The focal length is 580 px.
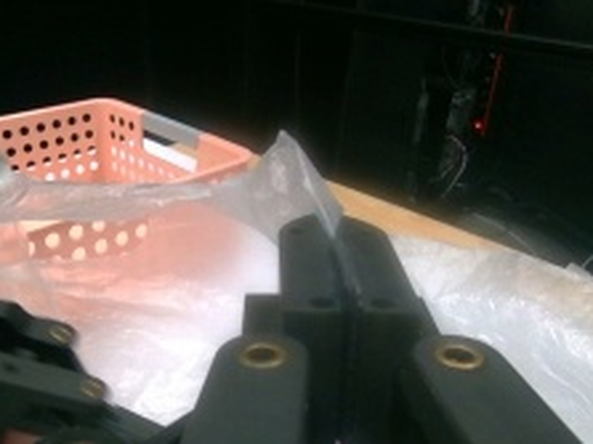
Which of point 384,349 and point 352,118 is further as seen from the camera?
point 352,118

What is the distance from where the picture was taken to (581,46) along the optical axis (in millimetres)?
984

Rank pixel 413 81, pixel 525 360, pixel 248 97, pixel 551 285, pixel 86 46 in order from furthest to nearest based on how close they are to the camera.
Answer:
pixel 413 81 > pixel 248 97 > pixel 86 46 > pixel 551 285 > pixel 525 360

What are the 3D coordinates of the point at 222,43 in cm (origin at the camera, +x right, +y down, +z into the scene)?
(-19.2, -45.8, 150.4)

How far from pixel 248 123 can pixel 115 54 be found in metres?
0.399

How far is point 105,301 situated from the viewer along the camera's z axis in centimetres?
34.6

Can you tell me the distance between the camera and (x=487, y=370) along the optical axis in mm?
69

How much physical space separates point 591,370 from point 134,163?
398 mm

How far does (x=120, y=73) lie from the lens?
4.431 ft

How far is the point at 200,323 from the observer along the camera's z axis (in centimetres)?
34.3

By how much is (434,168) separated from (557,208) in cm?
41.6

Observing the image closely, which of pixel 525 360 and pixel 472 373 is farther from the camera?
pixel 525 360

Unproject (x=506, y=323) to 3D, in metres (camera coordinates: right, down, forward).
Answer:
(0.138, 0.067, 0.382)

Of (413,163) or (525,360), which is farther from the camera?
(413,163)

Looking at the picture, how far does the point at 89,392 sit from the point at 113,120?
0.413 metres

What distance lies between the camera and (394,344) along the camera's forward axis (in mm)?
79

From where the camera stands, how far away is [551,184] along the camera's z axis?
1.814 meters

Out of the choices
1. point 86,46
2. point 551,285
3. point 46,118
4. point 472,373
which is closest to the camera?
point 472,373

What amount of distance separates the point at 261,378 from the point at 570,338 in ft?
1.128

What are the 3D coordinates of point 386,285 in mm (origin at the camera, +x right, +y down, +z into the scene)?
(13, 10, 86)

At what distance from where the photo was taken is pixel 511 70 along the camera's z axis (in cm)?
188.2

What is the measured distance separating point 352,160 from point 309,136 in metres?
0.190

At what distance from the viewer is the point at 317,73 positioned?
1.692 metres
